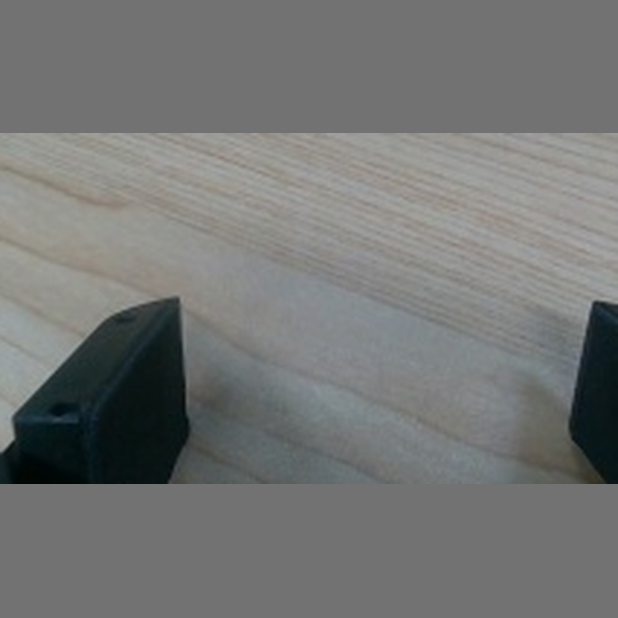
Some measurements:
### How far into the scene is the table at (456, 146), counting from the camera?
Approximately 147 mm.

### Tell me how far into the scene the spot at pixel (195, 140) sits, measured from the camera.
151 mm.

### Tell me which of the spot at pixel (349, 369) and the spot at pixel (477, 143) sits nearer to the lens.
Going with the spot at pixel (349, 369).

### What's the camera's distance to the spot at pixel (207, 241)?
The depth is 136 mm.

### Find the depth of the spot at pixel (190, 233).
The depth is 138 mm.

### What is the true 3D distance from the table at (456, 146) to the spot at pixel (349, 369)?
Roughly 63 mm.

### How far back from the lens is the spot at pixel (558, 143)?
Approximately 147 mm.

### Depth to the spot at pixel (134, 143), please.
That's 152 mm.

